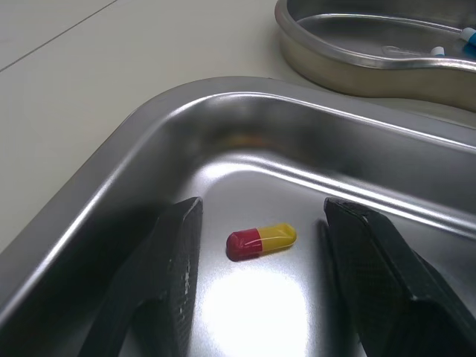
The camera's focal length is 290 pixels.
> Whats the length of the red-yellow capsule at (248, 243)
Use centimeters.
Looks like 2.3 centimeters.
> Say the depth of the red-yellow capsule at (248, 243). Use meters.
0.091 meters from the camera.
